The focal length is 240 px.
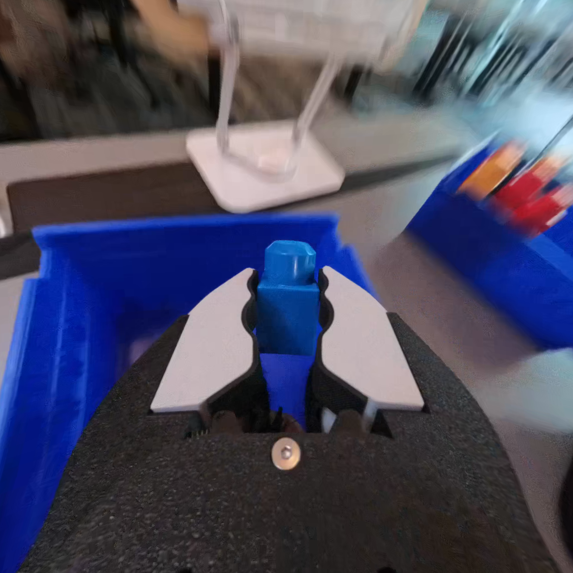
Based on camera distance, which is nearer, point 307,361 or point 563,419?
point 307,361

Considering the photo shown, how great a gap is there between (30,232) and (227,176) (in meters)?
0.230

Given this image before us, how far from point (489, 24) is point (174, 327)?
12.485 feet

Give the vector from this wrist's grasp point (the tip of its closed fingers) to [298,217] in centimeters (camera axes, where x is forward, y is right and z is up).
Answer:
(5.9, 1.0, 5.0)

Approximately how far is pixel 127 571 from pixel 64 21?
3066mm

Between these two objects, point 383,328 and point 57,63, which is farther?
point 57,63

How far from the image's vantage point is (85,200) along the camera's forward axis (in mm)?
281

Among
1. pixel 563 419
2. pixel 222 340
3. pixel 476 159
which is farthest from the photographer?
pixel 476 159

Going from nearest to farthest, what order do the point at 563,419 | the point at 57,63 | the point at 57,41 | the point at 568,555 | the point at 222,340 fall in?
the point at 222,340
the point at 568,555
the point at 563,419
the point at 57,63
the point at 57,41

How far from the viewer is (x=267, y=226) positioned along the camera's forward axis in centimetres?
19.9

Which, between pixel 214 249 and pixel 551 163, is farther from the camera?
pixel 551 163

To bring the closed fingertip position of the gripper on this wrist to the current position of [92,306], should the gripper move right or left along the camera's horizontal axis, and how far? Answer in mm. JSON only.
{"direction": "left", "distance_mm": 144}

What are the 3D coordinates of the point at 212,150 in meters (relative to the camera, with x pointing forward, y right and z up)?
(0.370, -0.113, 0.209)

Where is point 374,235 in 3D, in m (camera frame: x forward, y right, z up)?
(0.375, 0.137, 0.080)

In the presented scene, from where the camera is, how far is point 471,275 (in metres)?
0.357

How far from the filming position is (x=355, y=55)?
0.894 ft

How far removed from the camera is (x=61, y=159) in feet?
0.987

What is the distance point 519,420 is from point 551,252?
1.050ft

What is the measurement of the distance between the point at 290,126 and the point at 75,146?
33.7cm

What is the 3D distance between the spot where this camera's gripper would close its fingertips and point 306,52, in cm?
25.5

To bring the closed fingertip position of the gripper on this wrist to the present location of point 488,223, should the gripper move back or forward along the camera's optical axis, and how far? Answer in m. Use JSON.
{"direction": "forward", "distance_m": 0.161}

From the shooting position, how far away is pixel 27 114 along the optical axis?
1228 millimetres

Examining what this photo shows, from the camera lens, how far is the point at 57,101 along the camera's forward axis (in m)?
1.357

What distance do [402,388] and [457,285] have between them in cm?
37.8

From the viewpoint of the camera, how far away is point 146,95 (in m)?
1.578

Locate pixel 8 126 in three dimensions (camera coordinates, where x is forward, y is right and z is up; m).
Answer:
(1.189, -1.373, 0.789)

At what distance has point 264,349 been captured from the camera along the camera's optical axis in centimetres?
12.7
